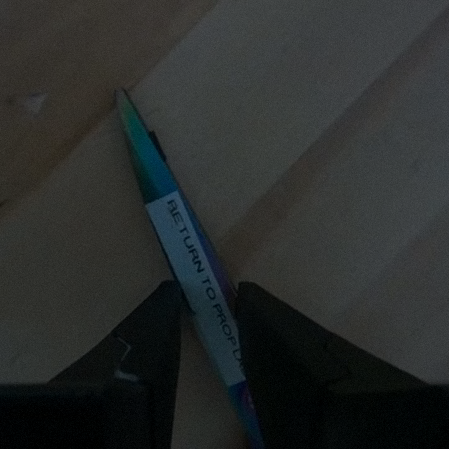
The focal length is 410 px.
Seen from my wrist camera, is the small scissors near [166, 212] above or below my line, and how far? Offset is 2.7cm up.
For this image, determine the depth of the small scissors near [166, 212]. The depth is 9.2cm.
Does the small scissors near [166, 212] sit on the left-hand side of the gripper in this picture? Yes
